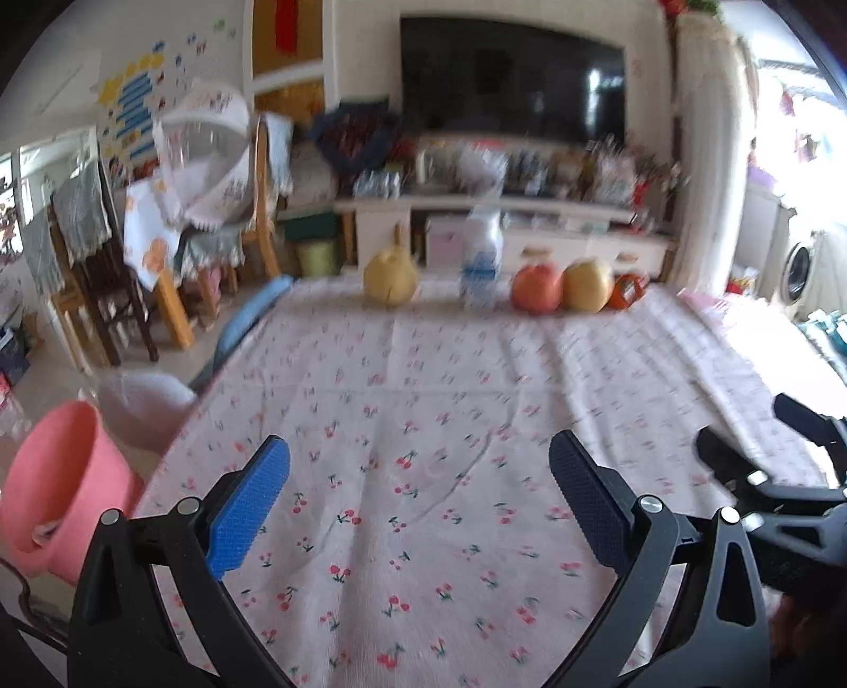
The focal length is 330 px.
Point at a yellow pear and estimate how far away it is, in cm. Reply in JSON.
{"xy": [389, 281], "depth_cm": 43.1}
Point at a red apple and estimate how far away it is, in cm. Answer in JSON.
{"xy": [536, 289], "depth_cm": 40.6}
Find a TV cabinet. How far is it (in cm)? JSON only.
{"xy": [519, 233], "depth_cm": 135.8}
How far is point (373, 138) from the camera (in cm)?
119.2
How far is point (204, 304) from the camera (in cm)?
143.9
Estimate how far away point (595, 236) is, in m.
1.35
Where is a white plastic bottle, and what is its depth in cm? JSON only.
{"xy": [480, 265], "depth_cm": 40.8}
